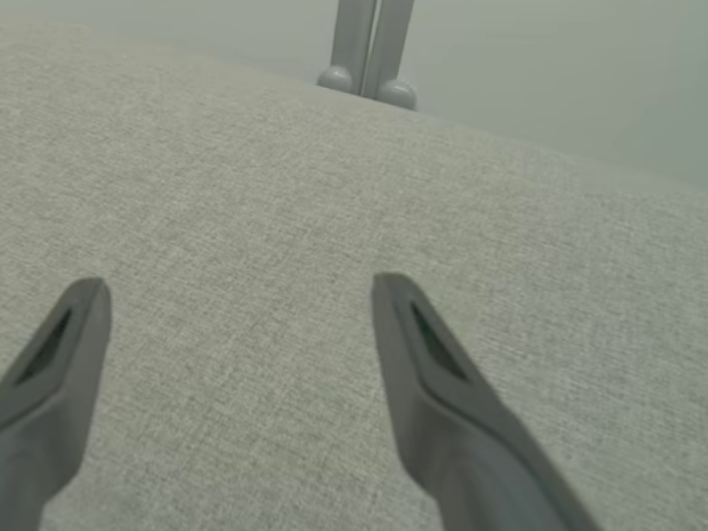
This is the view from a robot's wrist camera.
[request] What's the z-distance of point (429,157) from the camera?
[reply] approximately 33.1 centimeters
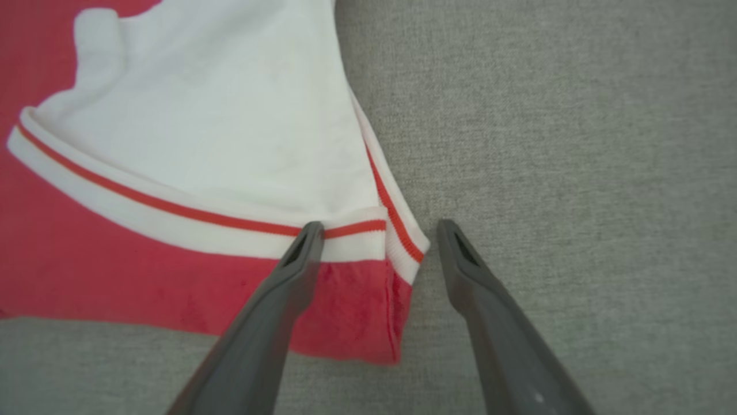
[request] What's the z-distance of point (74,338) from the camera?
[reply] approximately 10.8 centimeters
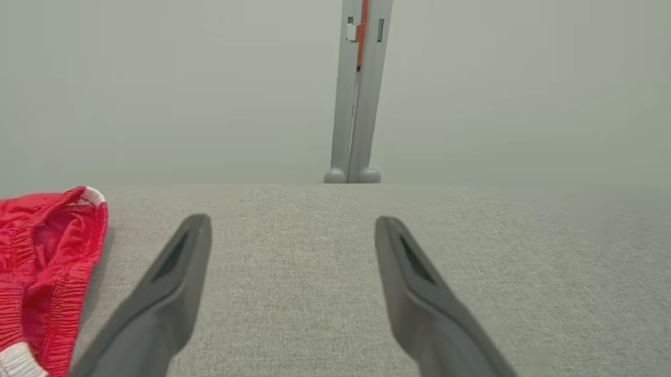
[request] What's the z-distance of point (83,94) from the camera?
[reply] approximately 63.3 centimeters
